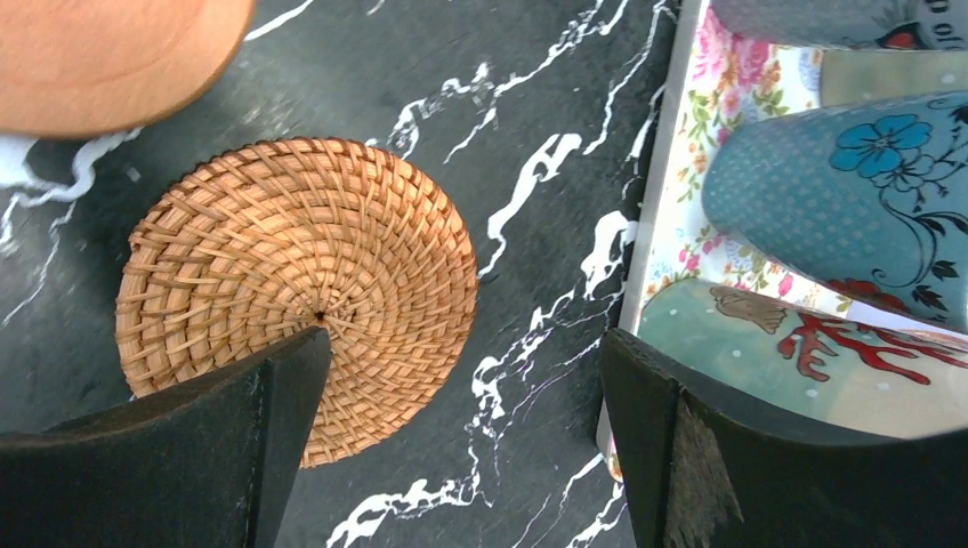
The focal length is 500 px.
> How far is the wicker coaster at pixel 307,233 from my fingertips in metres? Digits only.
0.053
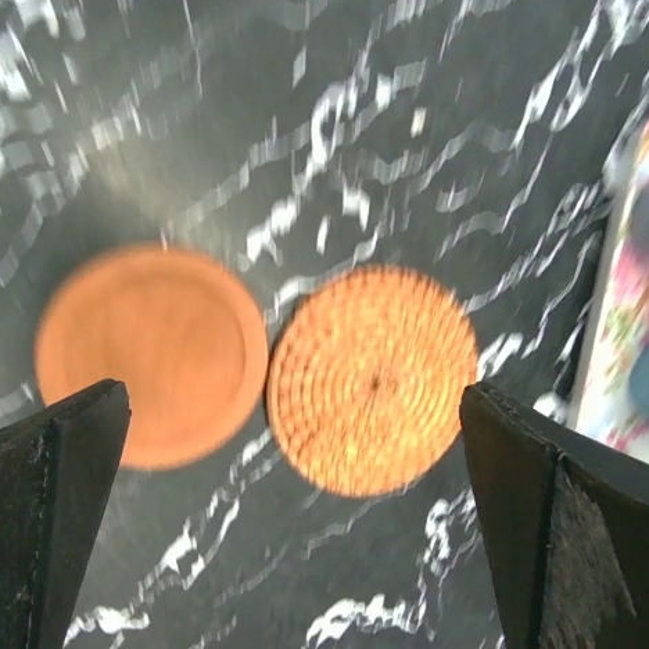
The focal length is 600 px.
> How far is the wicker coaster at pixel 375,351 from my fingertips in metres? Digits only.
0.132
